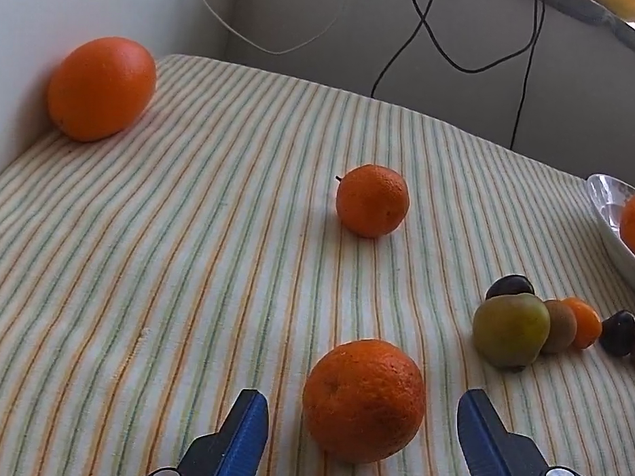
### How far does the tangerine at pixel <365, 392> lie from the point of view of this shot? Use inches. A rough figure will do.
4

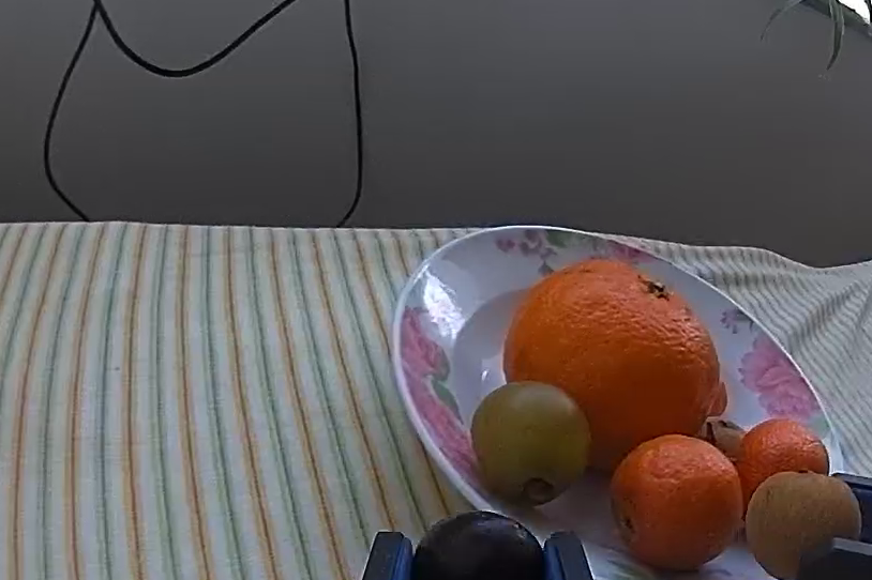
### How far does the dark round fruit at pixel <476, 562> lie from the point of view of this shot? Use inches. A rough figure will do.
4

